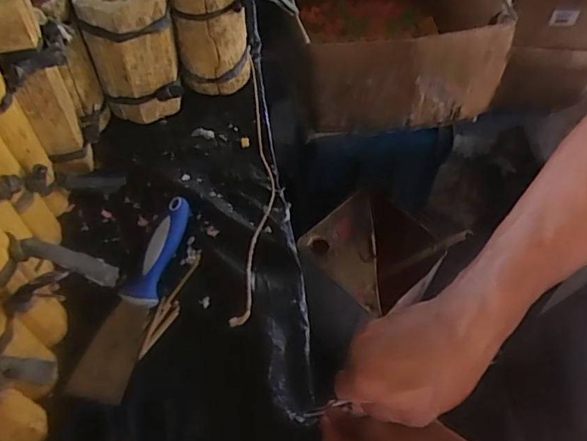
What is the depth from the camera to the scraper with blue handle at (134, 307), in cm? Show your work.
Edge pixels: (181, 197), (90, 400)
Actual size parallel to the image plane ≈ 21.2 cm
Size in the image = √((181 - 90)² + (400 - 197)²) = 222 px
Focal length ≈ 490 px
Depth = focal length · actual size / size in the image = 490 · 21.2 / 222 = 46.8 cm
